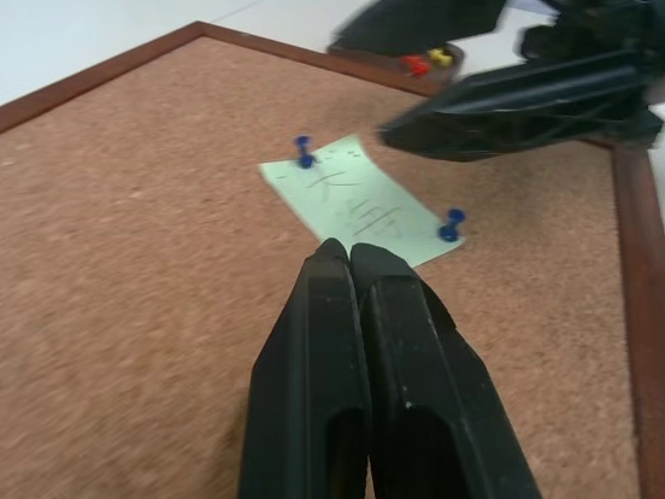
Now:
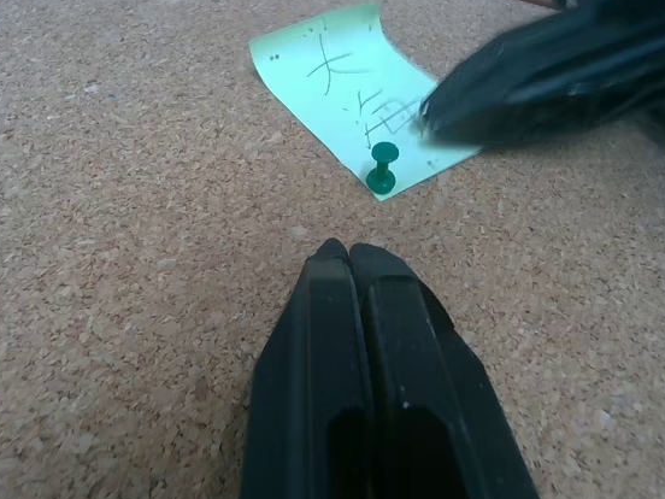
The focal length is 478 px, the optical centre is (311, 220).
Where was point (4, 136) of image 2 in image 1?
[69, 236]
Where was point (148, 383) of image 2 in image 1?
[191, 434]
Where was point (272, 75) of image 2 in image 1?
[280, 183]
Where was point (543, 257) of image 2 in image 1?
[494, 335]
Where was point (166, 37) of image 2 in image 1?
[193, 150]
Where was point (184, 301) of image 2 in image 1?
[216, 371]
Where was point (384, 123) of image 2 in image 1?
[370, 226]
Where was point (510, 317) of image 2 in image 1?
hidden
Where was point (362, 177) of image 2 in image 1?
hidden
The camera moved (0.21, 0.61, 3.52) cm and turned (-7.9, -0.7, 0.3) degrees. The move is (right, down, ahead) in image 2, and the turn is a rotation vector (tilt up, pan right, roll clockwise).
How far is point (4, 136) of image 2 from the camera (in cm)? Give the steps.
Match in image 1: (69, 236)
Lens distortion: small
Corrected for the turn = (69, 236) rotated by (7.9, 0.7, -0.3) degrees = (75, 171)
Disparity in x = 75 - 4 = 71 px
Pixels from centre = 75 - 311 = -236 px
Depth = (focal length · move right - pixels from centre · move ahead) / disparity = (478 · 0.21 - (-236) · 3.52) / 71 = (100.38 - (-830.72)) / 71 = 931.1 / 71 = 13.1 cm
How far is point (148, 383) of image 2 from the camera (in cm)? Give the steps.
Match in image 1: (191, 434)
Lens distortion: small
Corrected for the turn = (191, 434) rotated by (7.9, 0.7, -0.3) degrees = (204, 359)
Disparity in x = 204 - 148 = 56 px
Pixels from centre = 204 - 311 = -107 px
Depth = (focal length · move right - pixels from centre · move ahead) / disparity = (478 · 0.21 - (-107) · 3.52) / 56 = (100.38 - (-376.64)) / 56 = 477.02 / 56 = 8.5 cm
